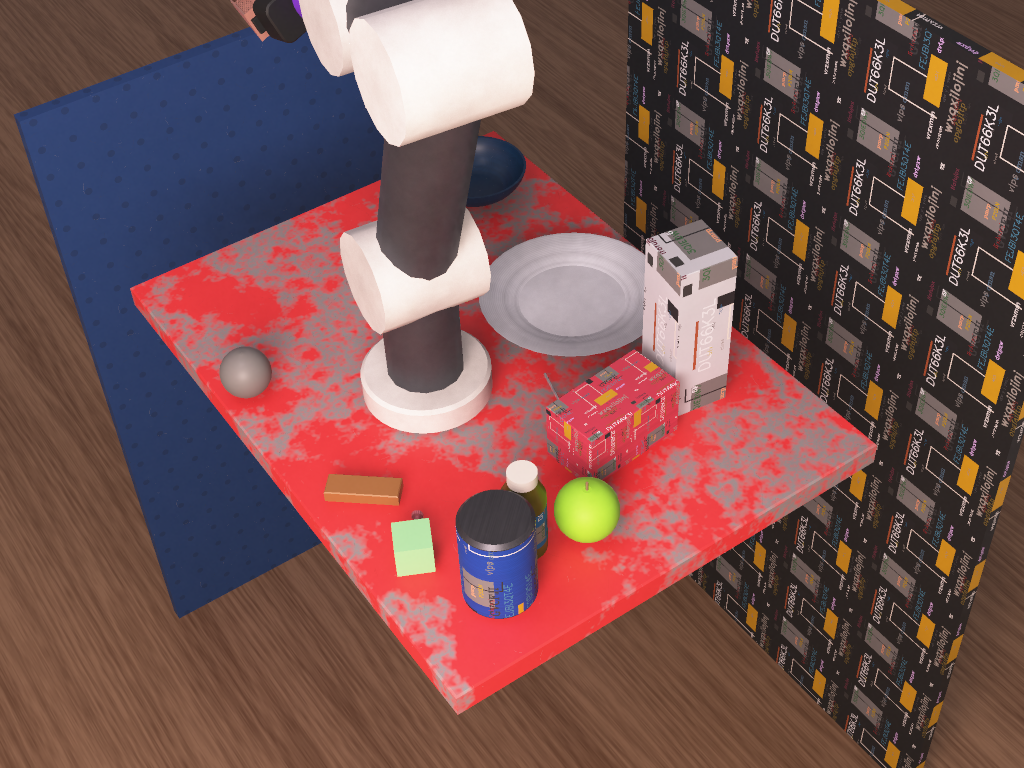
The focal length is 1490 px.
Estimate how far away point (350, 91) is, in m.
2.140
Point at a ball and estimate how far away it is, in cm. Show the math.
Location: (245, 372)
Edge pixels: (227, 354), (263, 390)
Size in the image = sqrt((263 - 227)^2 + (390 - 354)^2) = 51 px
Physical size: about 5.5 cm
Depth = focal length * physical size / size in the image = 1490 * 5.5 / 51 = 160.7 cm
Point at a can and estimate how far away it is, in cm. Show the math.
Location: (497, 553)
Edge pixels: (494, 490), (500, 618)
Size in the image = sqrt((500 - 494)^2 + (618 - 490)^2) = 128 px
Physical size: about 12.4 cm
Depth = focal length * physical size / size in the image = 1490 * 12.4 / 128 = 144.3 cm
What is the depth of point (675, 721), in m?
2.408
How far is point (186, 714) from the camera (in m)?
2.451
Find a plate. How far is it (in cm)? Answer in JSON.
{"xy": [567, 294], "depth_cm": 174.0}
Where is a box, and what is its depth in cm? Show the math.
Location: (612, 417)
Edge pixels: (553, 458), (673, 377)
Size in the image = sqrt((673 - 553)^2 + (458 - 377)^2) = 145 px
Physical size: about 15.0 cm
Depth = focal length * physical size / size in the image = 1490 * 15.0 / 145 = 154.1 cm
